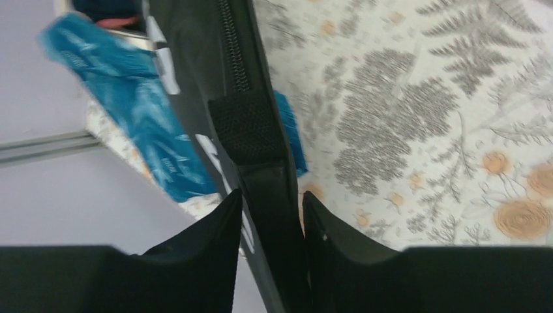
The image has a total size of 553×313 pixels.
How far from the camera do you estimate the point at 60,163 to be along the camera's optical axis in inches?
19.89

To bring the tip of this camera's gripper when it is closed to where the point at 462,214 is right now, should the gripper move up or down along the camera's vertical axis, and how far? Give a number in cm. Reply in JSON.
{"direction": "down", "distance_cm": 3.5}

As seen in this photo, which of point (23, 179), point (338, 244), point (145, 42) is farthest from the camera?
point (23, 179)

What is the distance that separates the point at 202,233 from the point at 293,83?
0.266 meters

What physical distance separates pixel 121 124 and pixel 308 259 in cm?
39.3

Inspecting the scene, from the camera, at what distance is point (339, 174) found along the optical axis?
1.061ft

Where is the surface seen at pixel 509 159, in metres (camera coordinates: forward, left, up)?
(0.241, -0.202, 0.000)

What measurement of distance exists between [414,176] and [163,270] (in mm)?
286

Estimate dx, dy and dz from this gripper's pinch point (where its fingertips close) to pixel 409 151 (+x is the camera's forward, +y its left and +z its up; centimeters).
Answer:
(13.1, -13.5, 2.7)

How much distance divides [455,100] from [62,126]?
2.075 ft

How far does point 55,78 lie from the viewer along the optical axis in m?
0.478

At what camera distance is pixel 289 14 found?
30.9 cm

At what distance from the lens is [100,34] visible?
1.054 feet

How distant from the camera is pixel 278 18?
316 mm

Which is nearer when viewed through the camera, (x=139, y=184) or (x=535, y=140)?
(x=535, y=140)

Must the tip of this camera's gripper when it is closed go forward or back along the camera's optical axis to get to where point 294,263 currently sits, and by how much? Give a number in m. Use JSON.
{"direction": "back", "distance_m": 0.038}

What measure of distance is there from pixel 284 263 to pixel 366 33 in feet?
0.813

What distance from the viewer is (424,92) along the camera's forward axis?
0.262 meters

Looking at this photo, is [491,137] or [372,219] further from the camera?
[372,219]

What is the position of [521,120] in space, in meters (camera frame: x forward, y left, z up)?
(0.232, -0.204, 0.033)

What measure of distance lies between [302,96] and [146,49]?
0.187 metres

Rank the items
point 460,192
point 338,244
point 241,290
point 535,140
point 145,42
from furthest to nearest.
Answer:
point 241,290 > point 145,42 > point 460,192 > point 535,140 > point 338,244

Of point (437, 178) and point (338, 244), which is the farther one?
point (437, 178)

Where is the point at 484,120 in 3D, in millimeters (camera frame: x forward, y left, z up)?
(244, -182, 34)

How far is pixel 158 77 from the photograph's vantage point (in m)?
0.353

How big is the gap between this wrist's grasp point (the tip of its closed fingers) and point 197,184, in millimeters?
278

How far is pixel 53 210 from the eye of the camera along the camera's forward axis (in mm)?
418
